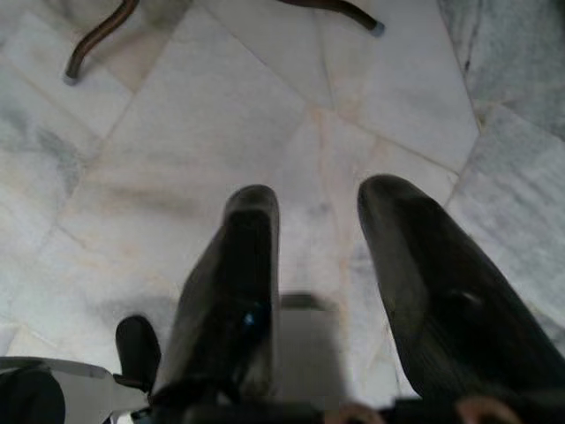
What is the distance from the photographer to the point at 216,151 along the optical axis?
687 mm

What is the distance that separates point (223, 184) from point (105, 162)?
23.8 cm

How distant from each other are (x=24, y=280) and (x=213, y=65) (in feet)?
1.797

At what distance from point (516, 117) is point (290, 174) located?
1.479 ft

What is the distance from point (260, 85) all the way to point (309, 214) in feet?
0.901

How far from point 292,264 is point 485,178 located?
0.401m

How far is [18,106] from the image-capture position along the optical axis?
71.9cm

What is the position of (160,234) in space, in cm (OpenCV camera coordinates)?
(-22.7, 4.6, 66.8)

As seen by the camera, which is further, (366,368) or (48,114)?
(48,114)

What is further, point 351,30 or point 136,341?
point 351,30

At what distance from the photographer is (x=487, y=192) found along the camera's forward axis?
0.665 meters

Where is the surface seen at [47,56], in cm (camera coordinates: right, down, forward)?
(-48.4, -31.8, 73.2)

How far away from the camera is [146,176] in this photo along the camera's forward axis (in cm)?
68.5

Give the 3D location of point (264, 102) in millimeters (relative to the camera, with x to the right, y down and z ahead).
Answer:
(-33, -211, 699)

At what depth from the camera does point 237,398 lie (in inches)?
3.95

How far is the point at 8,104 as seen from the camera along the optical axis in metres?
0.721

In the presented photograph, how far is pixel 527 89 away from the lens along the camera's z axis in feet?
2.262

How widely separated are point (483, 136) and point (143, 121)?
0.664m

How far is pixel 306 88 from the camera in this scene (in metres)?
0.700

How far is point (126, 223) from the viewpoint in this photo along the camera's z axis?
0.672m
